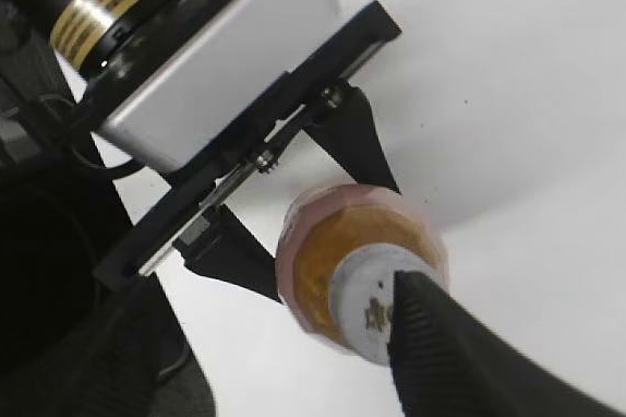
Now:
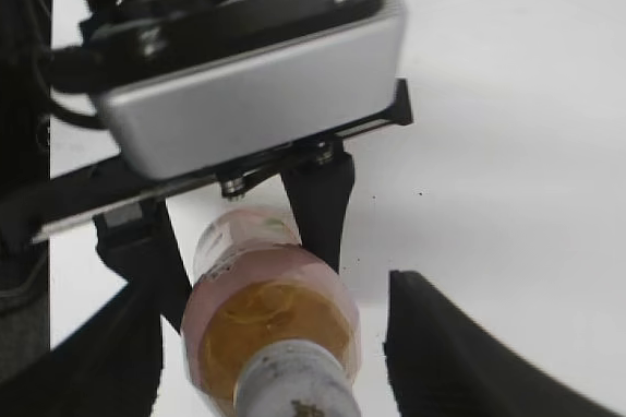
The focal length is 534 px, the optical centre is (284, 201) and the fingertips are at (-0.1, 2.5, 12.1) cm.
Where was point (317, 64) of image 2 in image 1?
[257, 14]
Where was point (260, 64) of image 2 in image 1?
[210, 37]
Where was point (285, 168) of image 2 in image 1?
[304, 125]
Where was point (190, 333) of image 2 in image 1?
[285, 292]
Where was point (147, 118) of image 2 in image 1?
[144, 124]
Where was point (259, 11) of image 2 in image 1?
[192, 1]
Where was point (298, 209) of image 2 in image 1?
[336, 155]
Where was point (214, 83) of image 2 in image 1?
[181, 71]
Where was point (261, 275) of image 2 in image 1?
[319, 216]
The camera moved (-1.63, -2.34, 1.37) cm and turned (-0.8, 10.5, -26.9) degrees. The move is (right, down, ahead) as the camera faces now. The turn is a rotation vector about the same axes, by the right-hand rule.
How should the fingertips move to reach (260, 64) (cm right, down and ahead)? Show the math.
In image 1: (210, 37)
Lens distortion: small
Corrected for the turn = (210, 37) rotated by (0.8, -10.5, 26.9) degrees = (198, -15)
Disparity in y = -15 - 64 = -79 px
Pixels from centre = -15 - 201 = -216 px
Depth = (focal length · move down - pixels from centre · move ahead) / disparity = (534 · (-2.34) - (-216) · 1.37) / (-79) = (-1249.56 - (-295.92)) / (-79) = -953.64 / (-79) = 12.1 cm
Right of the camera = (x - centre x) · depth / focal length = (260 - 284) · 12.1 / 534 = -0.5 cm
Down from the camera = (y - centre y) · depth / focal length = (64 - 201) · 12.1 / 534 = -3.1 cm
From the fingertips = (right, down, depth) - fingertips = (-0.5, -3.1, 12.1) - (-0.1, 2.5, 12.1) = (-0.4, -5.6, 0.0) cm
If I closed now, would that point be between the fingertips? no
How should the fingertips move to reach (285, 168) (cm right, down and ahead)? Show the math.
In image 1: (304, 125)
Lens distortion: small
Corrected for the turn = (304, 125) rotated by (0.8, -10.5, 26.9) degrees = (244, 112)
Disparity in y = 112 - 168 = -56 px
Pixels from centre = 112 - 201 = -89 px
Depth = (focal length · move down - pixels from centre · move ahead) / disparity = (534 · (-2.34) - (-89) · 1.37) / (-56) = (-1249.56 - (-121.93)) / (-56) = -1127.63 / (-56) = 20.1 cm
Right of the camera = (x - centre x) · depth / focal length = (285 - 284) · 20.1 / 534 = 0.0 cm
Down from the camera = (y - centre y) · depth / focal length = (168 - 201) · 20.1 / 534 = -1.2 cm
From the fingertips = (right, down, depth) - fingertips = (0.0, -1.2, 20.1) - (-0.1, 2.5, 12.1) = (0.1, -3.7, 8.0) cm
If I closed now, would that point be between the fingertips? no
